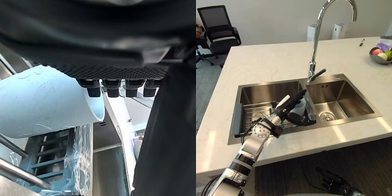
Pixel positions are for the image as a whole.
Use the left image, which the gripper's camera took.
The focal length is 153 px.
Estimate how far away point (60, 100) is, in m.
0.14
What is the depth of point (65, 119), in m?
0.15
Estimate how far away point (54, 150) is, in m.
0.21
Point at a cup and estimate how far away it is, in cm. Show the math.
Location: (36, 108)
Endpoints: (35, 66), (50, 132)
Size in pixels = √((50 − 35)² + (132 − 66)²) = 68 px
Real size ≈ 6.9 cm
Depth = focal length × real size ÷ size in pixels = 153 × 6.9 ÷ 68 = 15.5 cm
